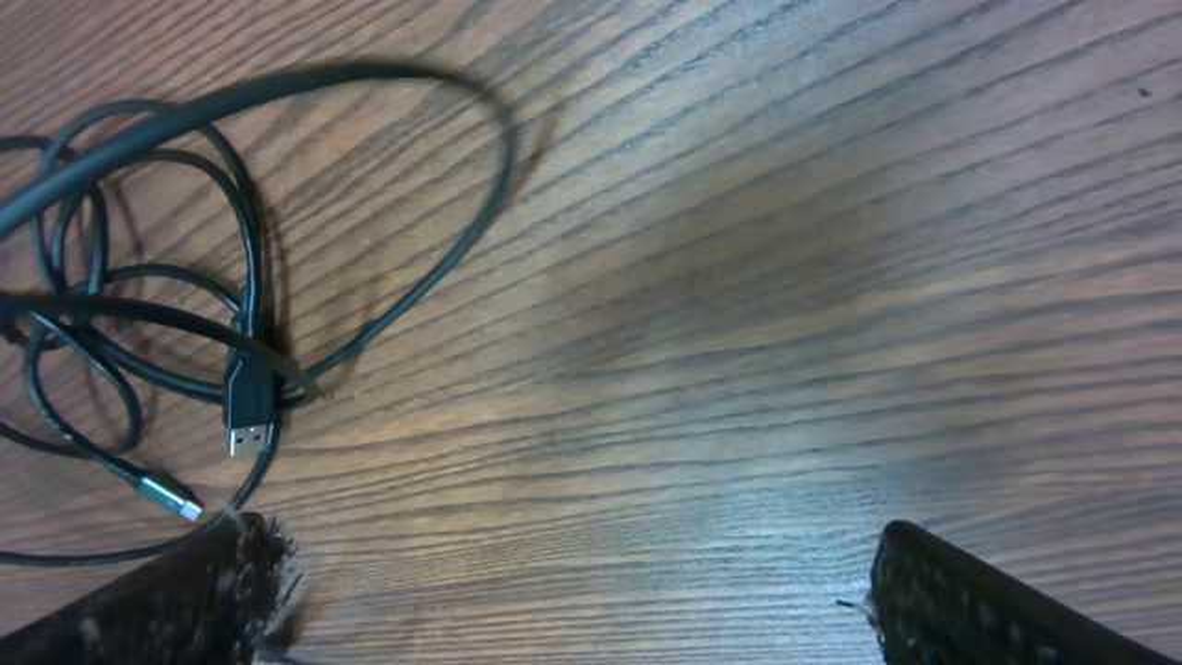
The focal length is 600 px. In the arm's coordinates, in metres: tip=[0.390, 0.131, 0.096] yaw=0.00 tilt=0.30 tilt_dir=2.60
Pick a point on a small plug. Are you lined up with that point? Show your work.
Small plug: pixel (252, 386)
Where the gripper would land: (672, 350)
Error right in the picture: about -0.164 m
Error up in the picture: about -0.026 m
Picture right, in the arm's axes = (cos(yaw), sin(yaw)) = (cos(0.00), sin(0.00)) = (1.000, 0.000)
Picture up, in the arm's axes = (-sin(yaw), cos(yaw)) = (0.000, 1.000)
Move = error right * picture right + error up * picture up = -0.164 * (1.000, 0.000) + (-0.026) * (0.000, 1.000) = (-0.164, -0.026) m
Goal = tip + move = (0.390, 0.131) + (-0.164, -0.026) = (0.226, 0.105) m
Length of the move = sqrt((-0.164)^2 + (-0.026)^2) = 0.166 m
Lined up (within 0.02 m)? 0.166 >= 0.02, so no
